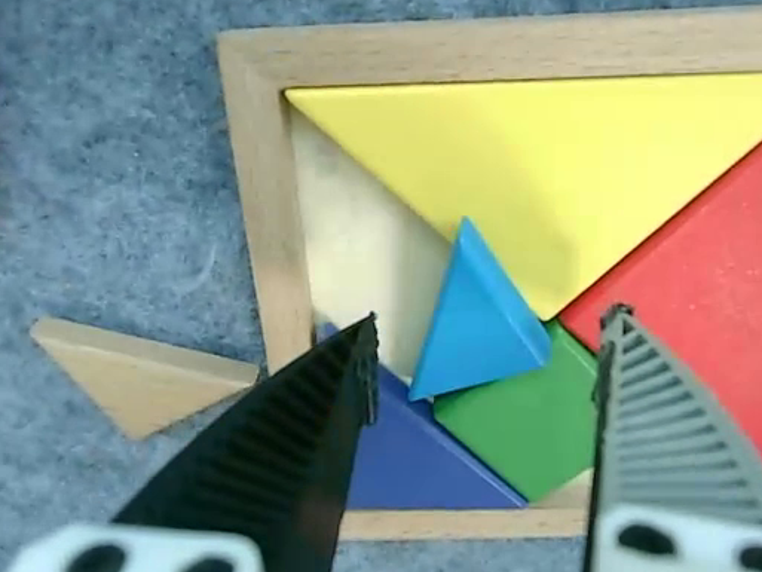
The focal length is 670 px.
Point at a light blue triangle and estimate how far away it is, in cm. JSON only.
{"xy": [477, 320], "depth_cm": 13.2}
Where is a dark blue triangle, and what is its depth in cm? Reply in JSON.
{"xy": [418, 464], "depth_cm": 15.3}
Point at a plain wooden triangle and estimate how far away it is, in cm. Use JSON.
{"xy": [135, 364], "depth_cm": 14.4}
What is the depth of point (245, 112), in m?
0.122
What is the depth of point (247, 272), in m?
0.145
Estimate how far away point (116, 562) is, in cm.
7.3
